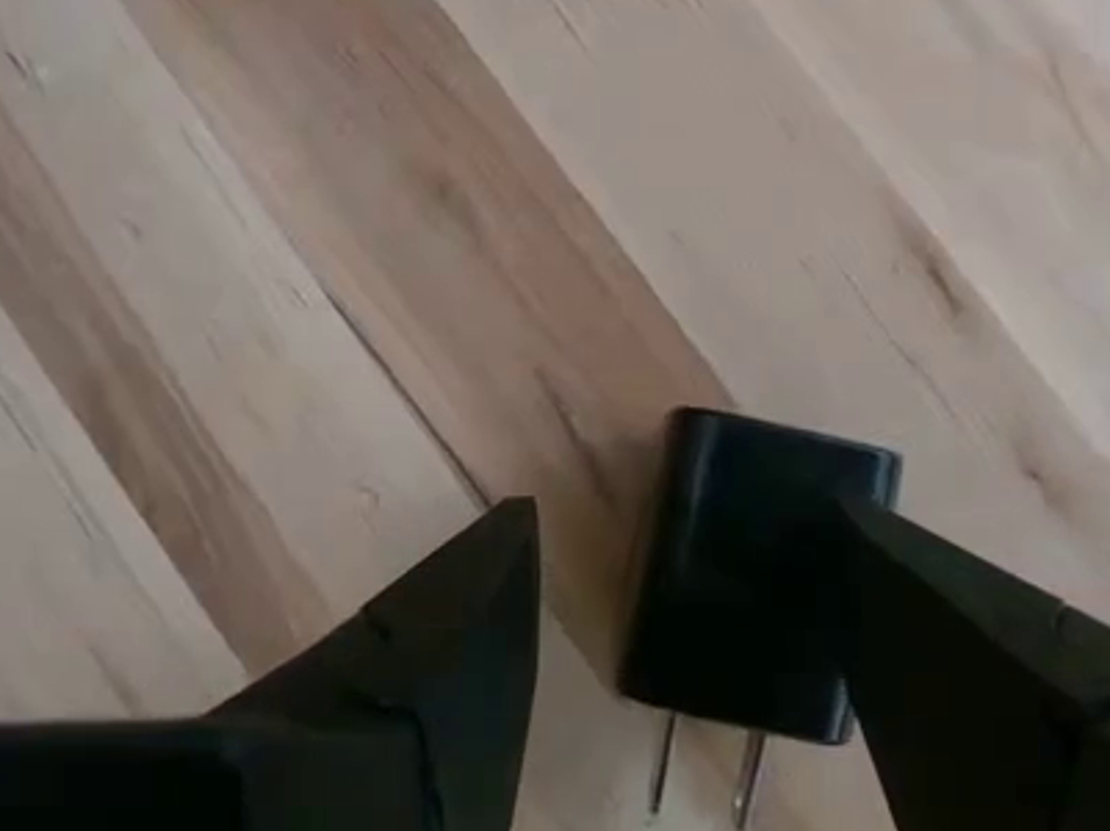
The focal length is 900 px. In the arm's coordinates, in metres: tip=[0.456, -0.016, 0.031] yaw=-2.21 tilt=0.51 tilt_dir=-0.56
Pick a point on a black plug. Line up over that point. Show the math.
Black plug: pixel (757, 577)
Spot straight below the gripper: (701, 529)
Offset right in the picture ≈ 0.008 m
Offset up in the picture ≈ -0.007 m
Picture right, in the arm's axes = (cos(yaw), sin(yaw)) = (cos(-2.21), sin(-2.21)) = (-0.597, -0.803)
Picture up, in the arm's axes = (-sin(yaw), cos(yaw)) = (0.803, -0.597)
Move = offset right · picture right + offset up · picture up = 0.008 · (-0.597, -0.803) + (-0.007) · (0.803, -0.597) = (-0.010, -0.002) m
New position = tip + move = (0.456, -0.016) + (-0.010, -0.002) = (0.446, -0.018) m
Length of the move = √((-0.010)² + (-0.002)²) = 0.010 m
Already lined up (within 0.02 m)? 0.010 < 0.02, so yes
